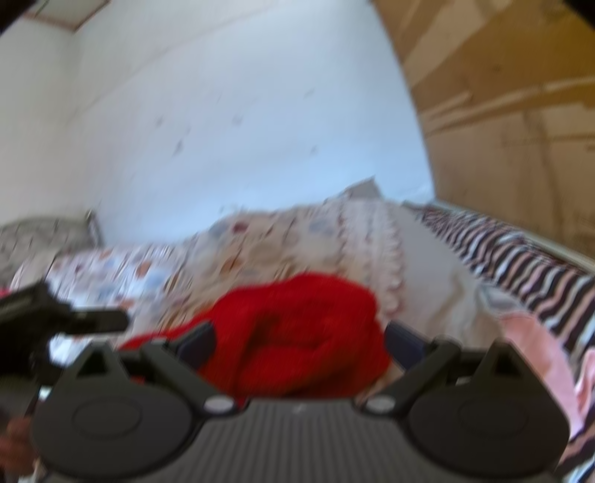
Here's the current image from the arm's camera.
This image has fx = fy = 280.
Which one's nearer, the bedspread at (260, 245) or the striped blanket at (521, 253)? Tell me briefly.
Closer: the striped blanket
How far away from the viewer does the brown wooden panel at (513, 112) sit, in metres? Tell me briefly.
0.50 m.
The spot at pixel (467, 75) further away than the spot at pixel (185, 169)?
no
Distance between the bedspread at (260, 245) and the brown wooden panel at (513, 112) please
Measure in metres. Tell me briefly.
Best guess: 0.79 m.
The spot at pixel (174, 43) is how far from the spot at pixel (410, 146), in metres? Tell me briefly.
Around 1.68 m.
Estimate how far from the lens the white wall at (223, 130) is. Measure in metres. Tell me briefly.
Somewhere near 1.44 m.
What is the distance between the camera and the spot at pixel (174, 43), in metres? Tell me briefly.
1.28 m or so.
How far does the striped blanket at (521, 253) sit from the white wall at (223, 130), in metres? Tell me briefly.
It's about 1.55 m.
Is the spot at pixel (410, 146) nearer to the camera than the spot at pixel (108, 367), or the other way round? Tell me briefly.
That would be the spot at pixel (108, 367).
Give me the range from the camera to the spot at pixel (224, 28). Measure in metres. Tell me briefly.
I'd say 1.23 m.
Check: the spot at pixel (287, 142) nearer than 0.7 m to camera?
no
